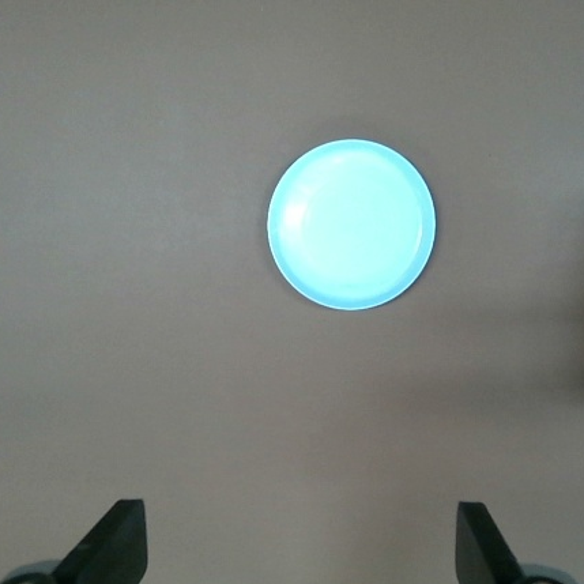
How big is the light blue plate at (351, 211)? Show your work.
Real size ≈ 18.6 cm
Opposite edges: (351, 140), (351, 309)
Apparent size = 309 - 140 = 169 px
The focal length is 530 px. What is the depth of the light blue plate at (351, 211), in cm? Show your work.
Depth = focal length · real size / apparent size = 530 · 18.6 / 169 = 58.3 cm
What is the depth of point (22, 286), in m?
0.626
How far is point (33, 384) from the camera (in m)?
0.645
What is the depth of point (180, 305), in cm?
62.2
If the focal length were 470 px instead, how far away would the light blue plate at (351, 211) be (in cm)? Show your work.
Depth = focal length · real size / apparent size = 470 · 18.6 / 169 = 51.7 cm
